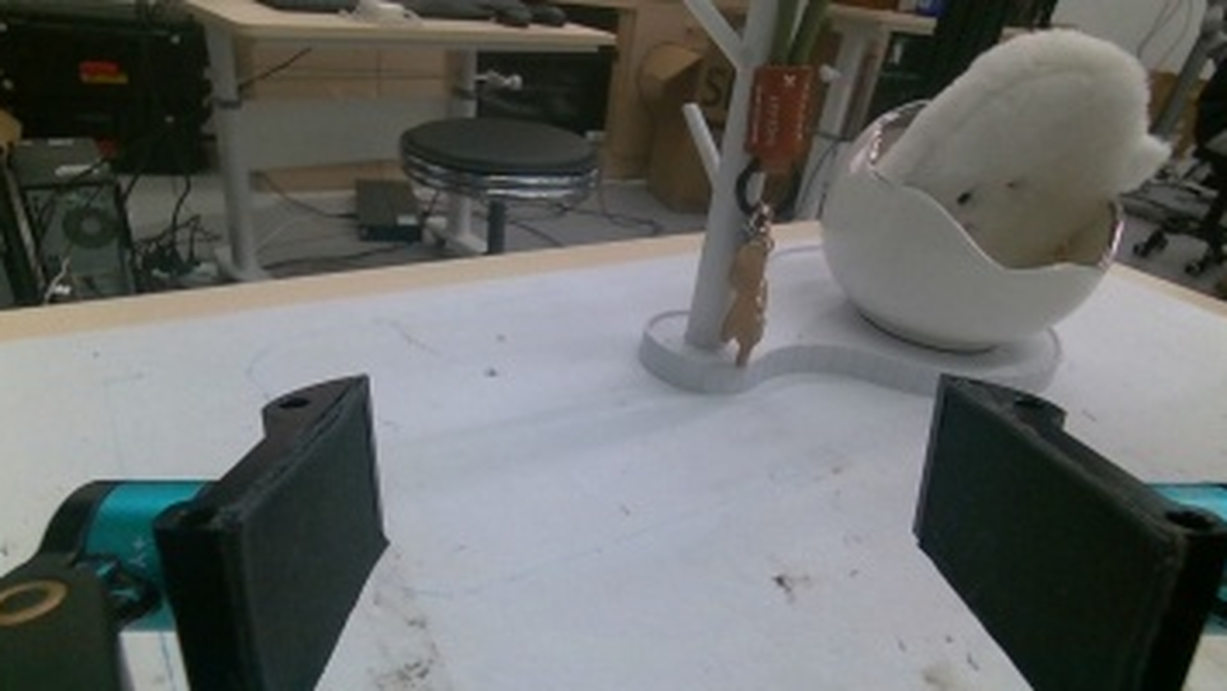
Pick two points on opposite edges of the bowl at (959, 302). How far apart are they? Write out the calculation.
Actual size: about 12.2 cm
Edge pixels: (835, 184), (1076, 304)
Size in pixels = sqrt((1076 - 835)^2 + (304 - 184)^2) = 269 px
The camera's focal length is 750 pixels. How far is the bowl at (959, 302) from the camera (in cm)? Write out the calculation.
Distance = focal length * actual size / size in pixels = 750 * 12.2 / 269 = 34.0 cm
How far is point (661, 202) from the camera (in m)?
2.808
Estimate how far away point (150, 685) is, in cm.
18.1
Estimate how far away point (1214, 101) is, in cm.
275.6
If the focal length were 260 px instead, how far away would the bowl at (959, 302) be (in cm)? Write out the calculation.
Distance = focal length * actual size / size in pixels = 260 * 12.2 / 269 = 11.8 cm
